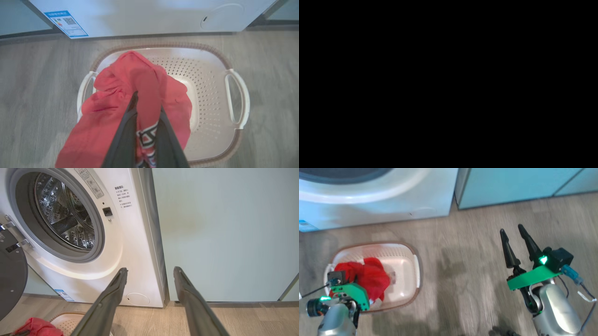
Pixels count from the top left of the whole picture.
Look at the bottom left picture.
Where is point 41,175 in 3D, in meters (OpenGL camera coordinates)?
(-0.361, 0.257, -0.360)

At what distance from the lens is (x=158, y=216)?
28.7 cm

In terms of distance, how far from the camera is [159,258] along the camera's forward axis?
380mm

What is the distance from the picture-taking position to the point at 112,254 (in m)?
0.407

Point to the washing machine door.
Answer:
[11,280]

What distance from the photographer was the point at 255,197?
232 millimetres

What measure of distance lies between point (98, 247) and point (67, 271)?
0.243m

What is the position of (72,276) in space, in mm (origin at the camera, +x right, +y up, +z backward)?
(-341, -108, -502)

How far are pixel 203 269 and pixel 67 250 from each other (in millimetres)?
530

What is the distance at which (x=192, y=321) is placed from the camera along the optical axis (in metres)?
0.063

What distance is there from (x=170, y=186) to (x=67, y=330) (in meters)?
0.663

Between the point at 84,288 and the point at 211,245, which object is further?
the point at 84,288

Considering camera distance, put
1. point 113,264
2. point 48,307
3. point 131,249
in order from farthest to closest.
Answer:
point 48,307 → point 113,264 → point 131,249

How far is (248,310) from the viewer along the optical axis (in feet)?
1.582

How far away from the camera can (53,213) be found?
0.490 metres

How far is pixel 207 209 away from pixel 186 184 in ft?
0.244

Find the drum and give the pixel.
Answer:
(63, 217)

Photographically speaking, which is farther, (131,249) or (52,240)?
(52,240)

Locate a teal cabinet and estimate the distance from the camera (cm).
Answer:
(221, 226), 27.8 cm

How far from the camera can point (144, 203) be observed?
275 mm
